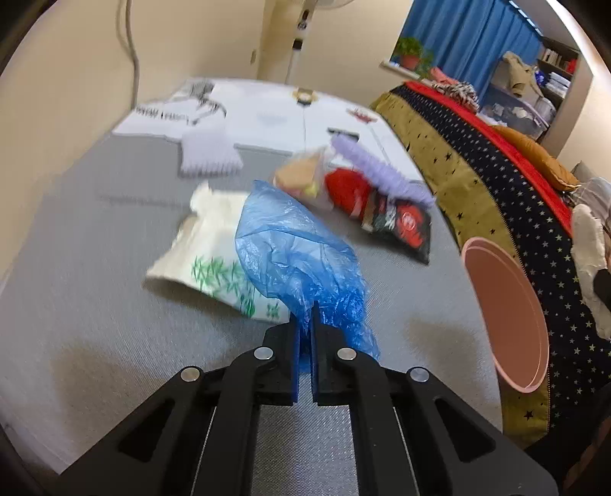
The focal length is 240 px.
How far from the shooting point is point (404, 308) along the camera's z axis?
0.174 meters

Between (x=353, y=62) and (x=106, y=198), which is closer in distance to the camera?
(x=106, y=198)

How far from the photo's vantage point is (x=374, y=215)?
205 mm

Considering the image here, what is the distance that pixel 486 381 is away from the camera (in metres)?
0.138

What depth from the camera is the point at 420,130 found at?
67.0 cm

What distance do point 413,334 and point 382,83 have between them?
5.377 feet

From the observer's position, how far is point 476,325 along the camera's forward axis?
17.3cm

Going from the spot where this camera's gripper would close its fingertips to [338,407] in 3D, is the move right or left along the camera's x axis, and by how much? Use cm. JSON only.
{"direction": "right", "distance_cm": 2.0}

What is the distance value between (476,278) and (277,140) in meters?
0.398

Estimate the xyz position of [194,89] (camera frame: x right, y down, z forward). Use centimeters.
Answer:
(-23.9, -34.5, 38.0)

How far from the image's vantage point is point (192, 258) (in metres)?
0.129

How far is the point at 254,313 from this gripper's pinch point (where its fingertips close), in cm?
3.4

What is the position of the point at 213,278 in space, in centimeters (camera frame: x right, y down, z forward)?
(-5.3, 1.6, 12.7)

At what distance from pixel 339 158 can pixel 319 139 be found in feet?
0.174

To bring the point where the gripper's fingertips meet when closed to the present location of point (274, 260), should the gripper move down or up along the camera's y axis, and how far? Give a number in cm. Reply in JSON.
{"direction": "up", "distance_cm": 3.0}

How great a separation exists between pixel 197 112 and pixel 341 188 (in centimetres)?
28.1

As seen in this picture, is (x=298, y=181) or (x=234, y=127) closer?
(x=298, y=181)

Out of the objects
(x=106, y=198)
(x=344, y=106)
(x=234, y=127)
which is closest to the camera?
(x=106, y=198)

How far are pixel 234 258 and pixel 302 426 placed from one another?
0.110m

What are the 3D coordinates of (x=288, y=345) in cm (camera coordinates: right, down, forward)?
(-0.6, 3.6, 8.4)

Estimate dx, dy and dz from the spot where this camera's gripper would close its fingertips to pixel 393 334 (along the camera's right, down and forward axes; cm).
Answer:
(6.5, 2.8, 2.7)

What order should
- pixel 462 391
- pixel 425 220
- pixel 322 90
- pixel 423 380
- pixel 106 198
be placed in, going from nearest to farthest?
pixel 423 380 < pixel 462 391 < pixel 106 198 < pixel 425 220 < pixel 322 90

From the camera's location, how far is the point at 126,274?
0.132 metres

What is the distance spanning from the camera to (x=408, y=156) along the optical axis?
1.204 ft

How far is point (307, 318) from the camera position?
102 mm

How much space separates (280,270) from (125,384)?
0.388ft

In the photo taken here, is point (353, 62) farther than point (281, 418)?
Yes
